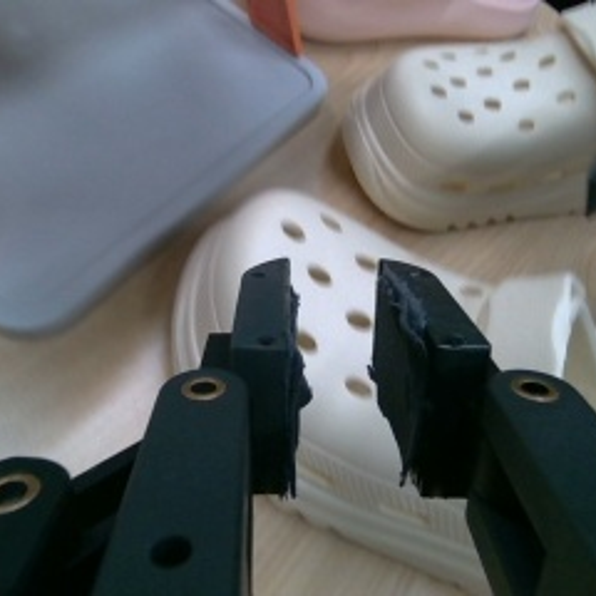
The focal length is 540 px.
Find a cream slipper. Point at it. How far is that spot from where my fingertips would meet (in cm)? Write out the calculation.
Where the fingertips would meet: pixel (329, 328), depth ≈ 11.2 cm
Cream slipper: pixel (480, 127), depth ≈ 27.0 cm
Ahead = object depth - fingertip depth = 27.0 - 11.2 = 15.8 cm
Right of the fingertips ≈ 9.1 cm
Down from the fingertips ≈ -9.2 cm
Straight-line distance = sqrt(ahead^2 + right^2 + down^2) = sqrt(15.8^2 + 9.1^2 + (-9.2)^2) = 20.4 cm
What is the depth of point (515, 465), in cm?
6.2
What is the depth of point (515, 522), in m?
0.068
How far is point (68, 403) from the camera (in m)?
0.214
